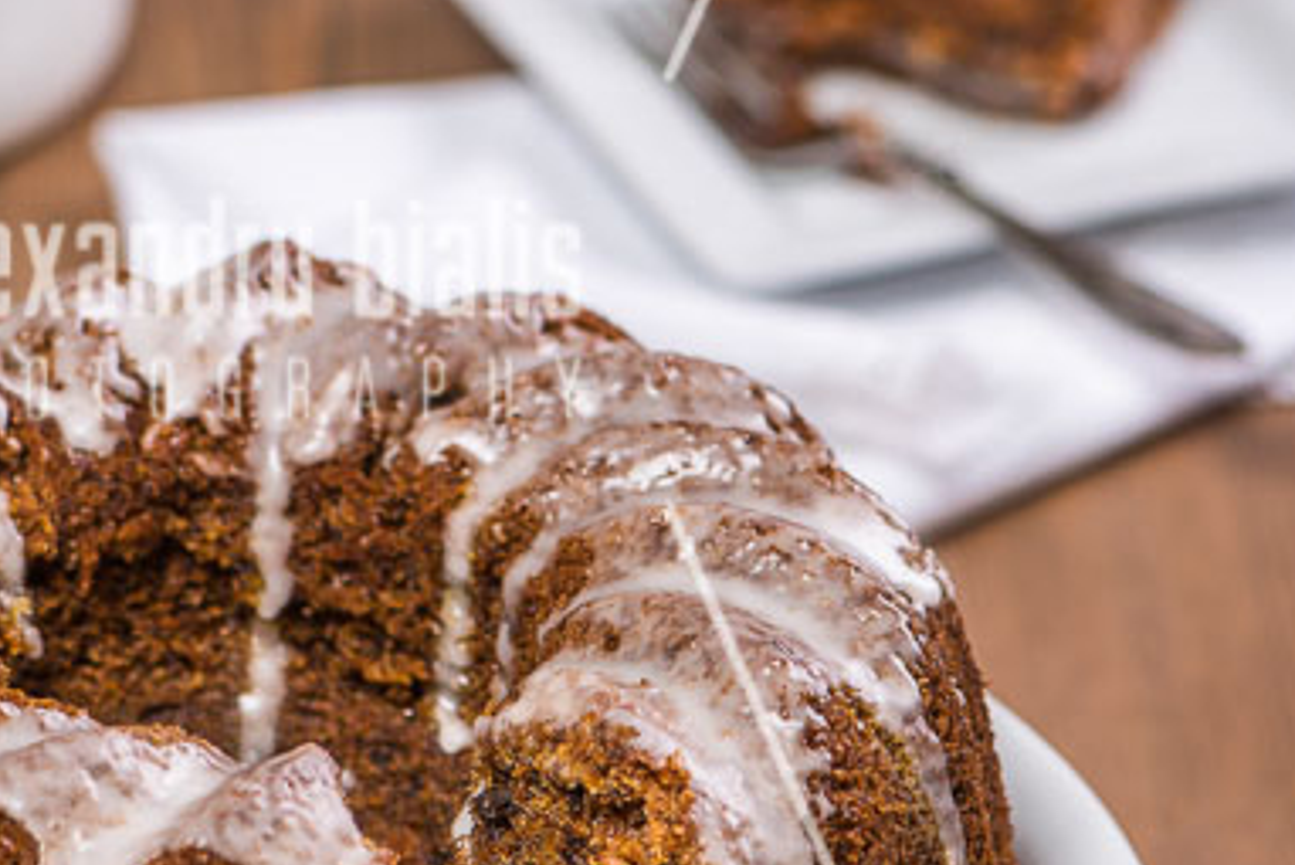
The distance from the camera to the bundt cake at [164, 859] comes out to 848 millimeters.
The bundt cake at [164, 859] lies at a distance from the metal fork at [893, 161] of about 387 millimeters.
From the viewpoint of this photo, the metal fork at [893, 161] is 1189 millimeters away.
